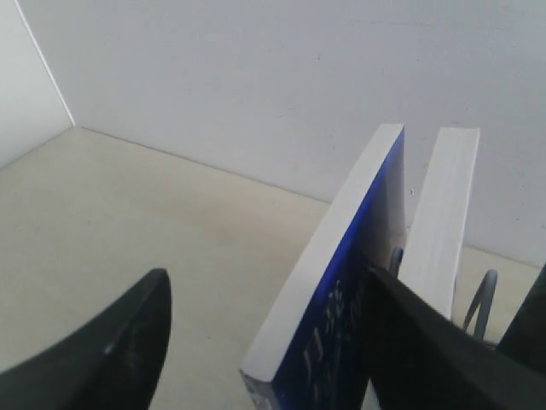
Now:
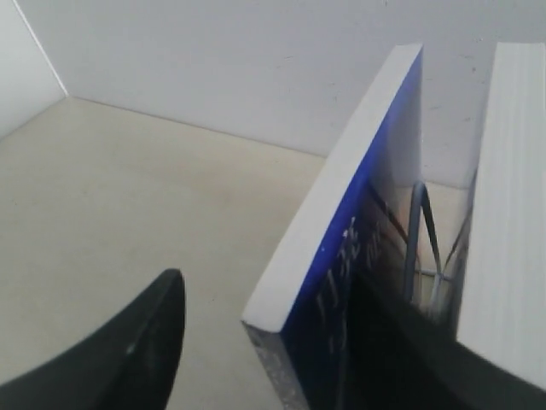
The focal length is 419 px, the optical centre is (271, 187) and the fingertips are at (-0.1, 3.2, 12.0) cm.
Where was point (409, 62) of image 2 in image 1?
[392, 140]
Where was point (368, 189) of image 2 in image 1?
[352, 253]
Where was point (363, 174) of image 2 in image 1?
[349, 240]
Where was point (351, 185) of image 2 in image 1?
[337, 251]
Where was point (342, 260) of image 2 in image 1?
[327, 318]
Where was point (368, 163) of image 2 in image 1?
[353, 230]
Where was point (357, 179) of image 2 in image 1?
[342, 245]
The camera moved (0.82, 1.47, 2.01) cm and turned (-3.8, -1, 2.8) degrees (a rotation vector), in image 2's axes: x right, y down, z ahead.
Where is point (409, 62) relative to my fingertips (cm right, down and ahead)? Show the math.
Match in image 1: (392, 140)
Lens distortion: small
Corrected for the turn = (392, 140) rotated by (3.8, 1, -2.8) degrees = (398, 105)
Shift in y = 105 - 62 = 43 px
Pixels from centre = 105 - 187 = -82 px
Depth = (focal length * move down - pixels from centre * move ahead) / shift = (419 * 1.47 - (-82) * 2.01) / 43 = (615.93 - (-164.82)) / 43 = 780.75 / 43 = 18.2 cm
Right of the camera: about 5.9 cm
Down from the camera: about -5.3 cm
From the fingertips = (right, down, depth) - fingertips = (5.9, -5.3, 18.2) - (-0.1, 3.2, 12.0) = (6.0, -8.5, 6.2) cm
Would the fingertips close on that exact spot? no
